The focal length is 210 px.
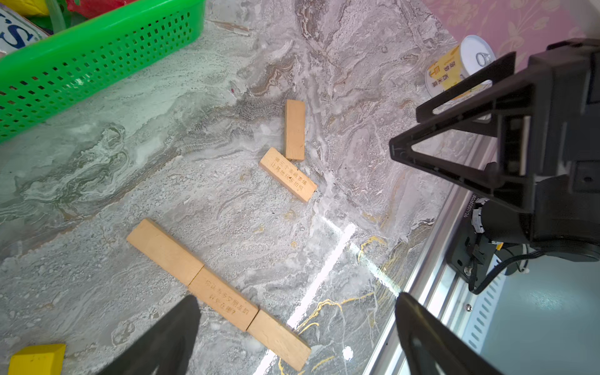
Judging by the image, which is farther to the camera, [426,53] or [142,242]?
[426,53]

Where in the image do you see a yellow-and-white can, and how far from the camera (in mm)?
(455, 67), 316 mm

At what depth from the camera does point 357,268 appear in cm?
28.2

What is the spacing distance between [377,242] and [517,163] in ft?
0.678

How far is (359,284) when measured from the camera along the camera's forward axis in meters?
0.279

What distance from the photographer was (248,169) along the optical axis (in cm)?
26.2

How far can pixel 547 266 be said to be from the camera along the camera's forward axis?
376 millimetres

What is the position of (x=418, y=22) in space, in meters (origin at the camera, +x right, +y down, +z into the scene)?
(0.220, -0.276, 0.382)

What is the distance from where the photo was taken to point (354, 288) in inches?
10.90

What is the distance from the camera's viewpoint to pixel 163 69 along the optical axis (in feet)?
0.825

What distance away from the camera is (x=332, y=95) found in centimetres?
31.0

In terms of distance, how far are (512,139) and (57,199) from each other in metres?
0.362

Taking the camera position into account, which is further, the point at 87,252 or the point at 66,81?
the point at 87,252

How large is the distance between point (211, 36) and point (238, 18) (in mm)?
47

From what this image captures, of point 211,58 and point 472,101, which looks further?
point 211,58

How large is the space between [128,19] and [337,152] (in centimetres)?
24.3

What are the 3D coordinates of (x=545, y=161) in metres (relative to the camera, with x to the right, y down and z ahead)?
(0.115, -0.010, 0.097)

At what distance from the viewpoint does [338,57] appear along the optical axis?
323 millimetres
